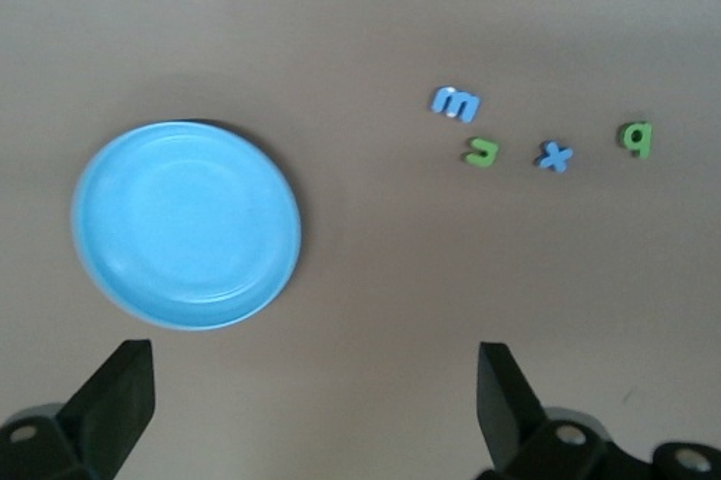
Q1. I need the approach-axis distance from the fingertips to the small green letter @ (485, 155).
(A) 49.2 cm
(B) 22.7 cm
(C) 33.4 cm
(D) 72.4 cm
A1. (C) 33.4 cm

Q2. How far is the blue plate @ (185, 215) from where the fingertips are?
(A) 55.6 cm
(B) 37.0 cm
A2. (B) 37.0 cm

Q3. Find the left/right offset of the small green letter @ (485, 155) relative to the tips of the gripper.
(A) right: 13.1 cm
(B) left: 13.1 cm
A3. (A) right: 13.1 cm

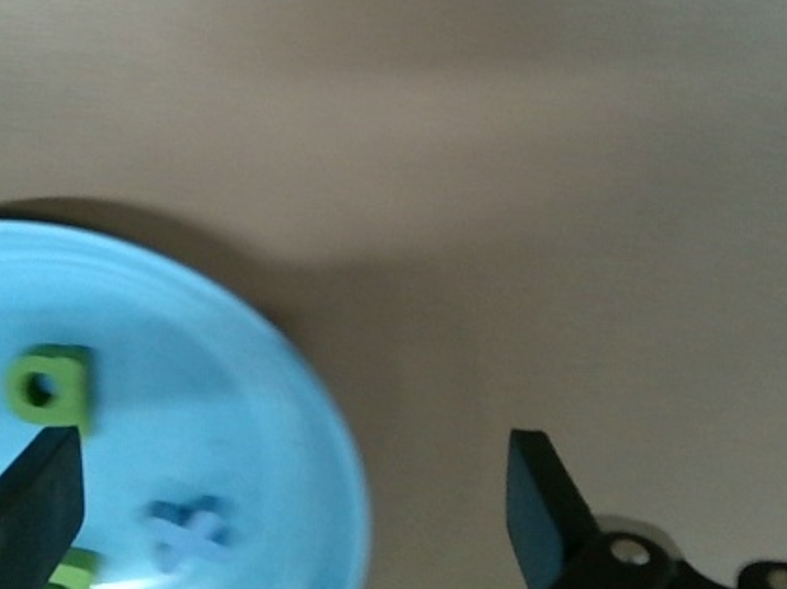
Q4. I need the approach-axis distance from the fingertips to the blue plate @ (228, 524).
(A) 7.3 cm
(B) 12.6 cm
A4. (A) 7.3 cm

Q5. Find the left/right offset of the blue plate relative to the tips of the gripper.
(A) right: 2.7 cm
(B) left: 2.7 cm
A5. (B) left: 2.7 cm

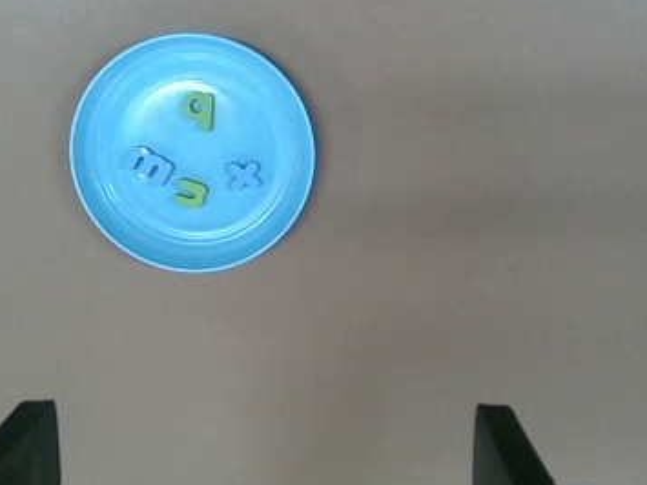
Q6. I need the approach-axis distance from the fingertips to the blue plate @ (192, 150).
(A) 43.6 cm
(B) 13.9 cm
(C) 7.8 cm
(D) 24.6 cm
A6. (A) 43.6 cm

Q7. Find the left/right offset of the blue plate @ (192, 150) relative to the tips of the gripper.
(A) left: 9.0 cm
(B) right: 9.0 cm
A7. (A) left: 9.0 cm

